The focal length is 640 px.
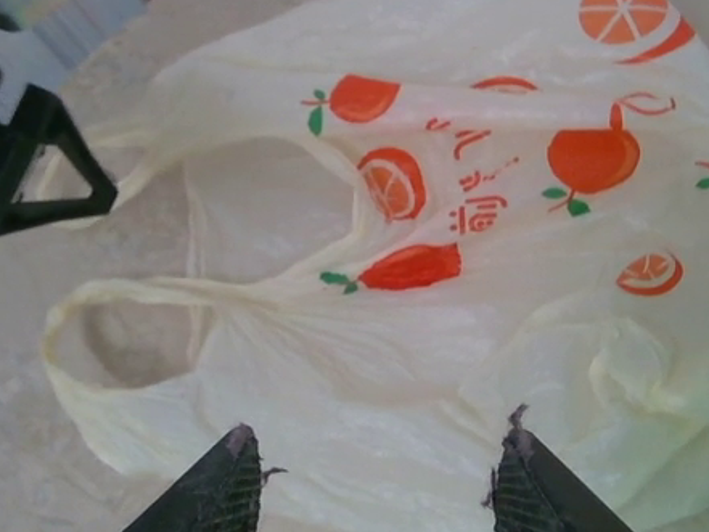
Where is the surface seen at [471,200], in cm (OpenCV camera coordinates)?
(6.6, -3.7, 35.0)

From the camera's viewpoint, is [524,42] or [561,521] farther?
[524,42]

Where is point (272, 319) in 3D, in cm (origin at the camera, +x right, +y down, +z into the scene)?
(-4.7, 3.0, 37.0)

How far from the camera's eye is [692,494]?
0.273 metres

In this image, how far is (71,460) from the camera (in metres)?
0.378

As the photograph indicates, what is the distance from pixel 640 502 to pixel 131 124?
43.7cm

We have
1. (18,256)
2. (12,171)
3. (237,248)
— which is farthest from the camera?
(18,256)

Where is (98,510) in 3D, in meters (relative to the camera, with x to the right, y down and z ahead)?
(-0.141, 0.135, 0.357)

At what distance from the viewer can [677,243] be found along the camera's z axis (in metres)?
0.318

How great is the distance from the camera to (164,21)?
1.854 ft

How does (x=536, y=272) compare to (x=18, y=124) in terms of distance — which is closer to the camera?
(x=18, y=124)

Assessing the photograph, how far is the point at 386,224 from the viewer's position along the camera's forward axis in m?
0.365

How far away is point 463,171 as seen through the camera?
35.4 cm

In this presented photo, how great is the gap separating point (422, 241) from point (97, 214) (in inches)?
6.64

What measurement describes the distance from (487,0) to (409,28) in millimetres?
53

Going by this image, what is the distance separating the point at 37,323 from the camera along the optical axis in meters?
0.437

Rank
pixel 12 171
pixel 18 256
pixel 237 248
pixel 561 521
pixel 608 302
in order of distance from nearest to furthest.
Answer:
pixel 561 521 → pixel 12 171 → pixel 608 302 → pixel 237 248 → pixel 18 256

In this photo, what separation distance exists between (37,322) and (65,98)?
0.219 metres

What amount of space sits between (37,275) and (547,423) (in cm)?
36.3

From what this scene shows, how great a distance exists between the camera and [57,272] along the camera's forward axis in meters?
0.455

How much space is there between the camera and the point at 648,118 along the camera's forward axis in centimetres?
31.0

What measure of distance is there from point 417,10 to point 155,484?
323mm

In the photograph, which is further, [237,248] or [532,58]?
[237,248]
